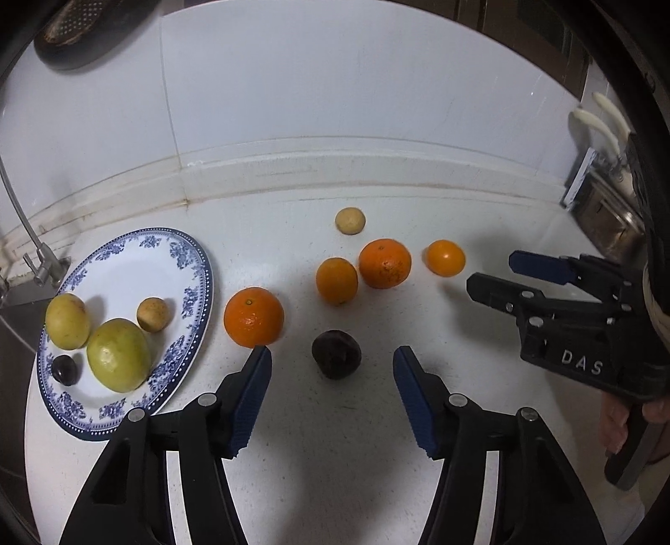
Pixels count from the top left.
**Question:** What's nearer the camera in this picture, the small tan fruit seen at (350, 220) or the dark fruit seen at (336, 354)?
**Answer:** The closer one is the dark fruit.

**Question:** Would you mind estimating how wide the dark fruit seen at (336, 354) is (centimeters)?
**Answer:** Roughly 2.7 centimeters.

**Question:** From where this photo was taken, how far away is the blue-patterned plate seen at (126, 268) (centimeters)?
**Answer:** I'd say 19.6 centimeters.

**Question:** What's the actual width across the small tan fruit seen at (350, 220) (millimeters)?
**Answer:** Just about 29 millimeters.

